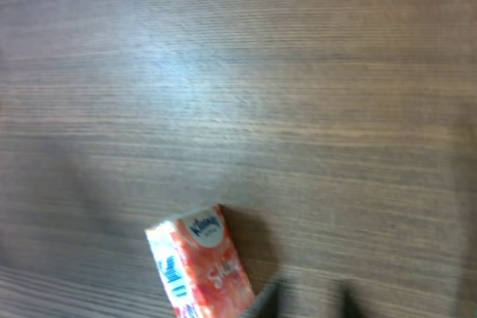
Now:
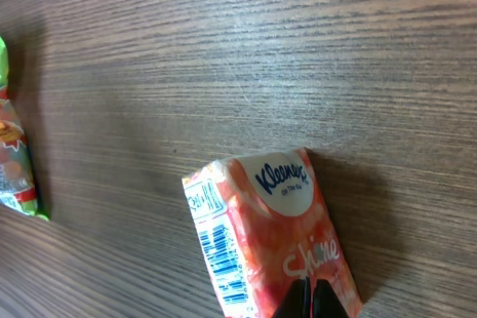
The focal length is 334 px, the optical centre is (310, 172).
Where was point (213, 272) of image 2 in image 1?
[167, 282]
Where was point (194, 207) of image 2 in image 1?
[154, 247]
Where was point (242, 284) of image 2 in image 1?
[185, 287]
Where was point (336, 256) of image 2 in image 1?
[238, 268]
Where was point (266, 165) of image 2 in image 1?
[195, 220]
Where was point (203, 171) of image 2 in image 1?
[160, 226]
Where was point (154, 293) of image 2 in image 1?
[101, 312]
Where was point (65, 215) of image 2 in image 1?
[8, 256]
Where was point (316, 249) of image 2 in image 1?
[225, 264]
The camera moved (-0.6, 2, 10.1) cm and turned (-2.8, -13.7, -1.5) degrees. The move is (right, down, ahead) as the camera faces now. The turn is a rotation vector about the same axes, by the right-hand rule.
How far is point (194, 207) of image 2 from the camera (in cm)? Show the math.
Match in image 1: (154, 247)
Lens distortion: small
With the camera's turn undone = (154, 247) rotated by (2.8, 13.7, 1.5) degrees = (242, 222)
Parallax in x = 242 - 194 = 48 px
Pixels from centre = 242 - 310 = -68 px
Depth = (focal length * move right - pixels from centre * move ahead) / parallax = (334 * (-0.6) - (-68) * 10.1) / 48 = (-200.4 - (-686.8)) / 48 = 486.4 / 48 = 10.1 cm
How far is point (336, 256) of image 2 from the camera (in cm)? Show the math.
Match in image 1: (238, 268)
Lens distortion: small
With the camera's turn undone = (238, 268) rotated by (2.8, 13.7, 1.5) degrees = (317, 248)
Parallax in x = 317 - 336 = -19 px
Pixels from centre = 317 - 310 = 7 px
Depth = (focal length * move right - pixels from centre * move ahead) / parallax = (334 * (-0.6) - 7 * 10.1) / (-19) = (-200.4 - 70.7) / (-19) = -271.1 / (-19) = 14.3 cm
